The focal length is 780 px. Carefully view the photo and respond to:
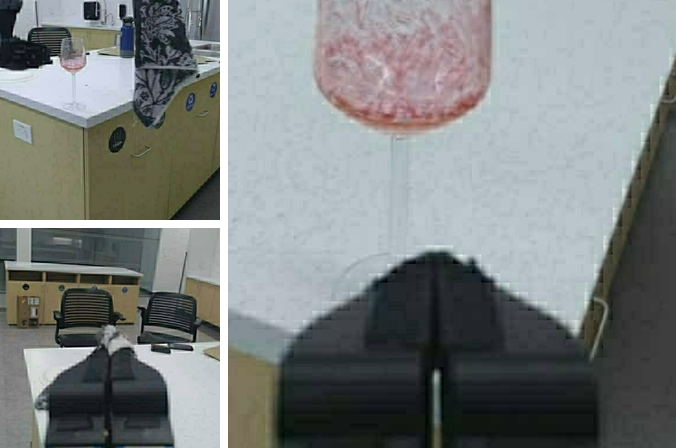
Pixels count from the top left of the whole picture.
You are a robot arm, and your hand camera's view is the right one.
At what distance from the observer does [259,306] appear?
1.397 ft

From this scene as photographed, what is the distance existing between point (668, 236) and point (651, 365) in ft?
1.450

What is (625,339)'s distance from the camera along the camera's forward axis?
1.606 meters

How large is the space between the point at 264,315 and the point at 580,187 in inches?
9.02

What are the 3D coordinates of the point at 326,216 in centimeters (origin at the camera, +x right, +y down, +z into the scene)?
(-8.0, -0.5, 49.1)

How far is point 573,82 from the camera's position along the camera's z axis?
652mm

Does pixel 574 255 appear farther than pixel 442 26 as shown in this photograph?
Yes

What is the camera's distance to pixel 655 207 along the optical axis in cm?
198.5

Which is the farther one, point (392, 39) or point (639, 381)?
point (639, 381)

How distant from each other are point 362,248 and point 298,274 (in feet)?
0.142

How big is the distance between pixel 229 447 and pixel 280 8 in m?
0.416

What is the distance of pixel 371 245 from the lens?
1.537 ft

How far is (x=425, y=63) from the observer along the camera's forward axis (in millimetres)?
322

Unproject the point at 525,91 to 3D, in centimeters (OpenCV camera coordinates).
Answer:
(5.9, -10.7, 63.5)

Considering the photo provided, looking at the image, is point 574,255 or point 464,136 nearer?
point 574,255

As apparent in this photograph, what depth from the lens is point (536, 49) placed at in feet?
2.304

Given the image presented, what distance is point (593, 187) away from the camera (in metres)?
0.528
